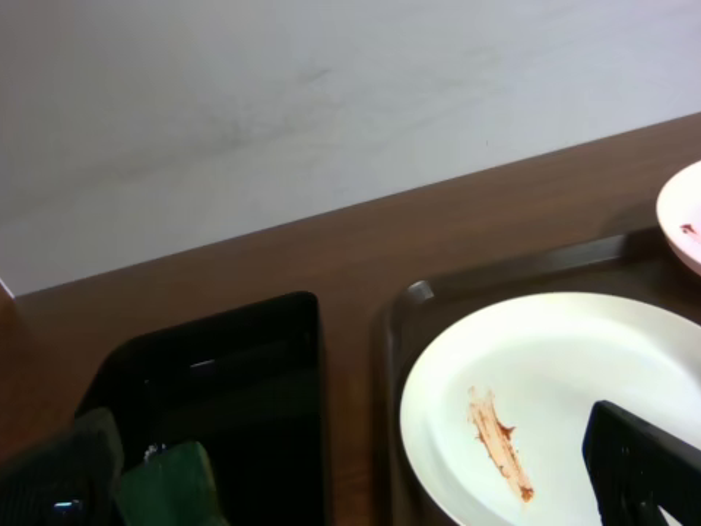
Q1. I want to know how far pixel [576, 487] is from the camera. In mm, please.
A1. About 236 millimeters.

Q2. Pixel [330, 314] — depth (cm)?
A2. It's 42.6 centimeters away.

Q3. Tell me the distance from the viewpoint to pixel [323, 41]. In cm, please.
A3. I'd estimate 52.3 centimeters.

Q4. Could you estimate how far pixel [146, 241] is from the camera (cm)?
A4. 64.2 centimeters, roughly.

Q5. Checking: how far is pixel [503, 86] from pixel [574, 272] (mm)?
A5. Around 274 millimeters.

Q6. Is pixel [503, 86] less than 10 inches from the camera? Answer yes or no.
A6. no

